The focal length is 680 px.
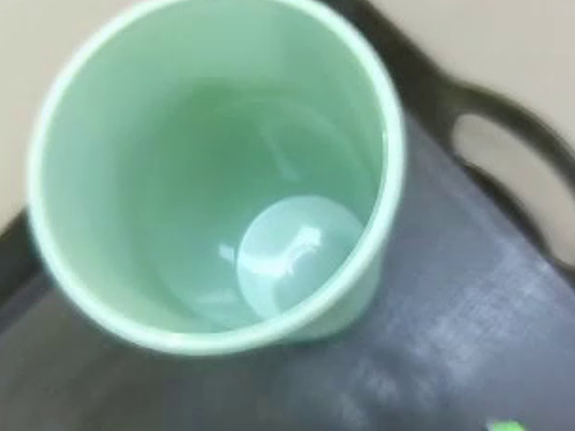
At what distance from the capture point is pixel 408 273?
0.299 m

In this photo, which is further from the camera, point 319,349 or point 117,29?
point 319,349

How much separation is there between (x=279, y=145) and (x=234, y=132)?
2.2 centimetres

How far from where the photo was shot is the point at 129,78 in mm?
179

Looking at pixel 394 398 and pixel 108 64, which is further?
pixel 394 398

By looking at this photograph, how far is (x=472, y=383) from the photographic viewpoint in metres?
0.286

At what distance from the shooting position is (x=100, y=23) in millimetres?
340

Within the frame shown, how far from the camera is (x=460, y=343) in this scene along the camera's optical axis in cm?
29.0

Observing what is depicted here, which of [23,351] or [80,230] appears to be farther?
[23,351]

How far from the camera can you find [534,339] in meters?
0.288

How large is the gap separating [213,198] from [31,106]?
0.132 metres

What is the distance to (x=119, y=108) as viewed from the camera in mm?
184

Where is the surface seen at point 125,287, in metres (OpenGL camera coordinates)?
(-0.044, -0.020, -0.183)

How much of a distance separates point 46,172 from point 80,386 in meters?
0.171

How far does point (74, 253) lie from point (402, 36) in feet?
0.744

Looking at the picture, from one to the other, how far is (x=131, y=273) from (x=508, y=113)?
0.208 metres

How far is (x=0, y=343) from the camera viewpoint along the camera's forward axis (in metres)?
0.303

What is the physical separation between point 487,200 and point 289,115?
125 mm

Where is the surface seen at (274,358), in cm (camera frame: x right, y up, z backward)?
(-0.5, -6.2, -29.4)

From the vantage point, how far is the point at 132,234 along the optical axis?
209 mm

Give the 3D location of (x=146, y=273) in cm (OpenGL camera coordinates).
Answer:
(-4.5, -1.9, -21.4)
